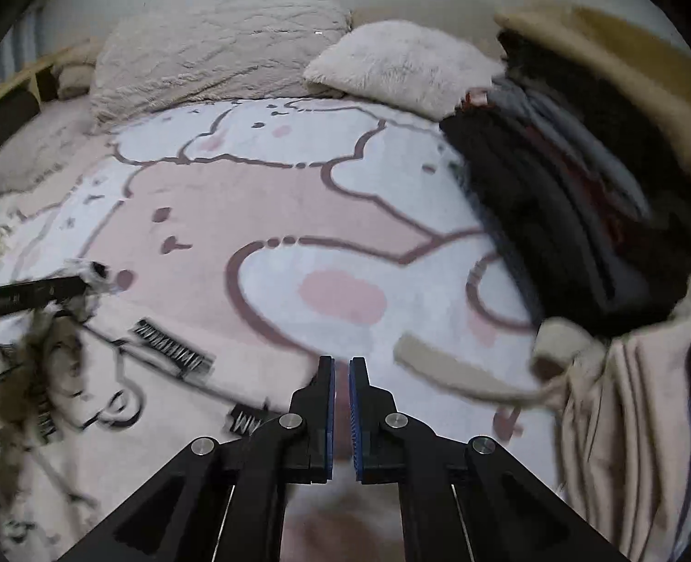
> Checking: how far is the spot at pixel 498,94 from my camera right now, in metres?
0.230
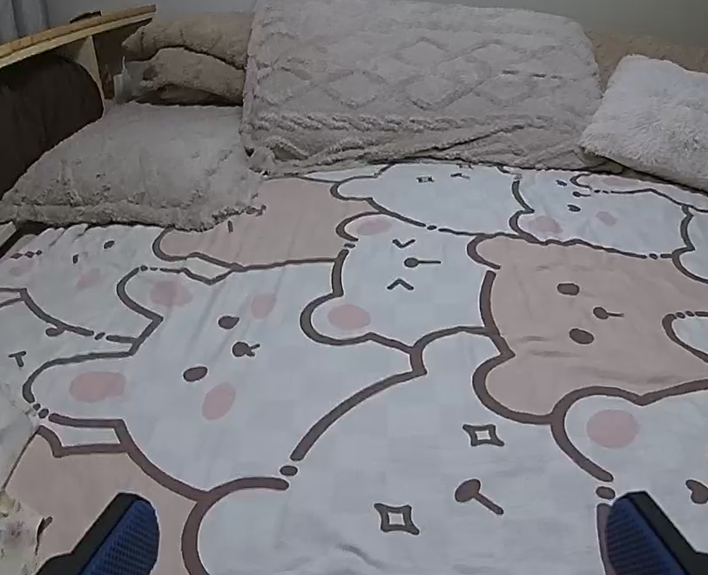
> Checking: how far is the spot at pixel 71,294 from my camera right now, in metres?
0.604
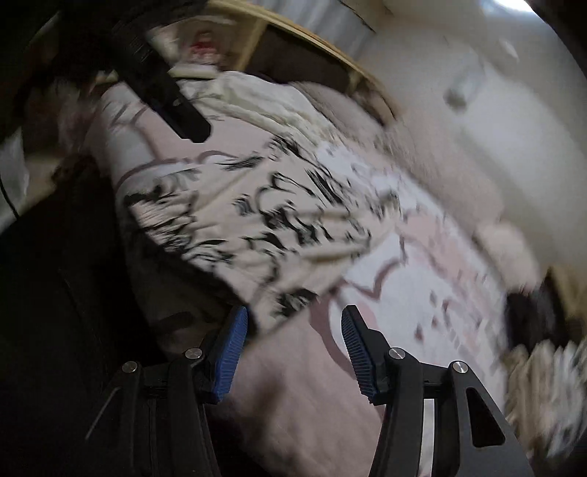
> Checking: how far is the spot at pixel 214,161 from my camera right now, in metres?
0.247
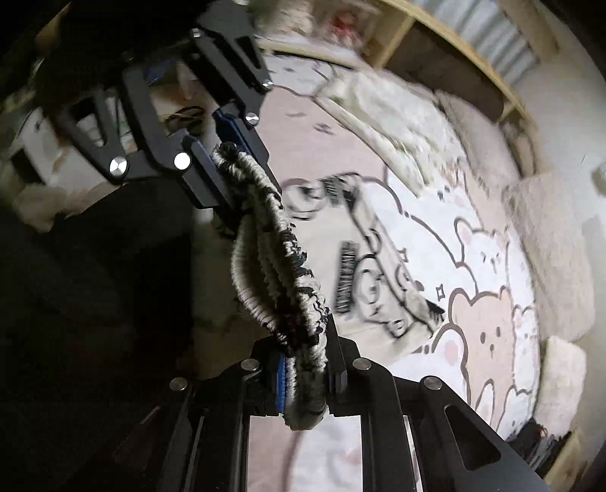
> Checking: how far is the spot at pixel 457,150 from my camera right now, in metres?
0.573
